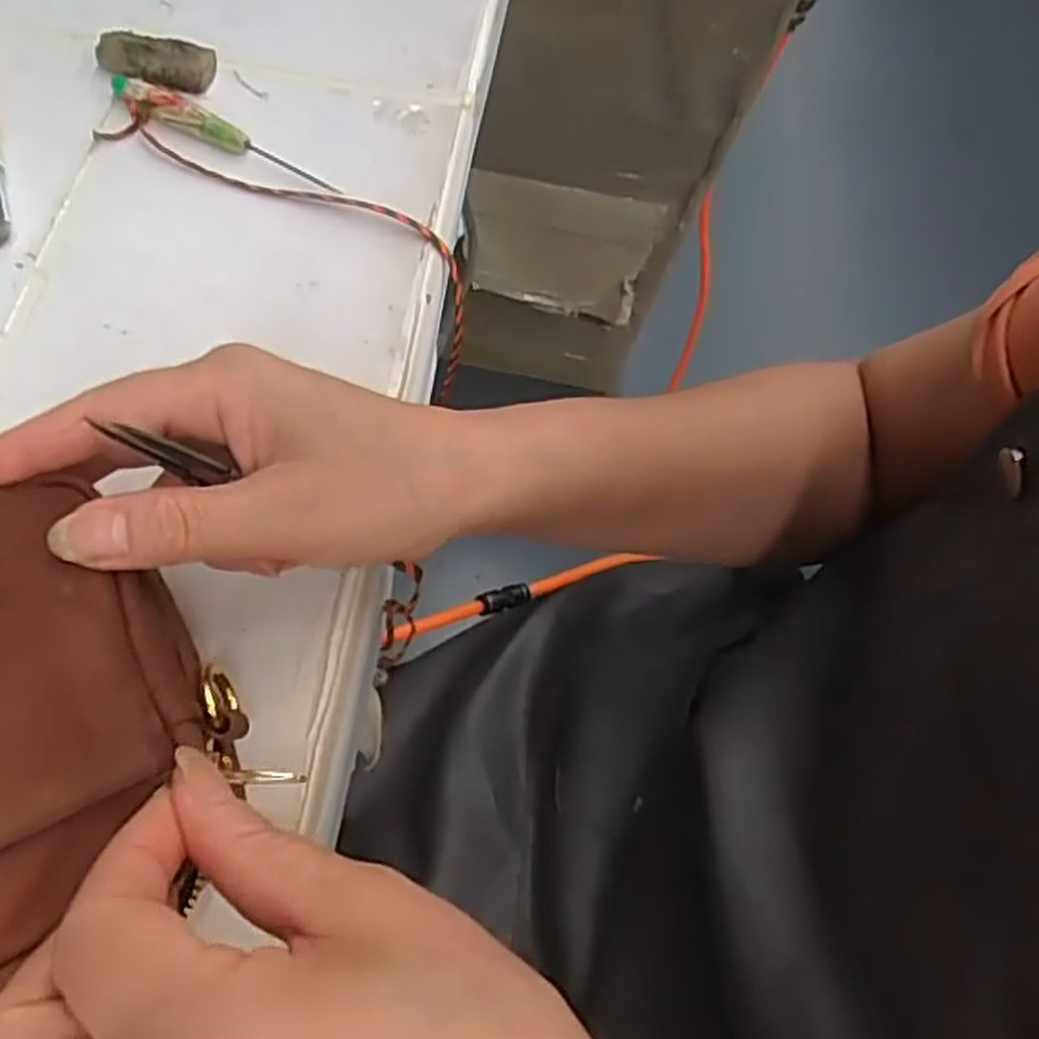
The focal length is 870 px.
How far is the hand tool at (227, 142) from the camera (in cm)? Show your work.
Opposite edges: (111, 86), (343, 193)
Actual size parallel to the image plane ~ 11.2 cm
Size in the image = sqrt((343 - 111)**2 + (193 - 86)**2) = 255 px
Depth = focal length * actual size / size in the image = 870 * 11.2 / 255 = 38.2 cm
